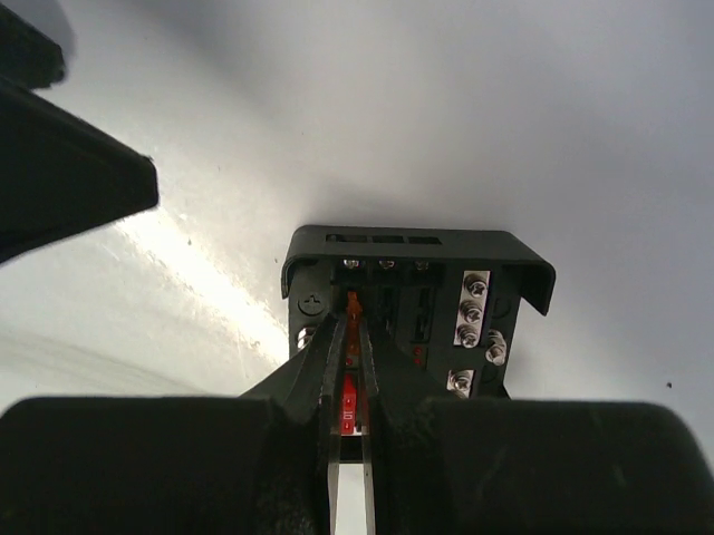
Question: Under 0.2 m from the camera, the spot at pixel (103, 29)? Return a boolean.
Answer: true

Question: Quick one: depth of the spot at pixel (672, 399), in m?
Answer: 0.205 m

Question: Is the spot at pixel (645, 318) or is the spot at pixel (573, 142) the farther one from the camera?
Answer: the spot at pixel (645, 318)

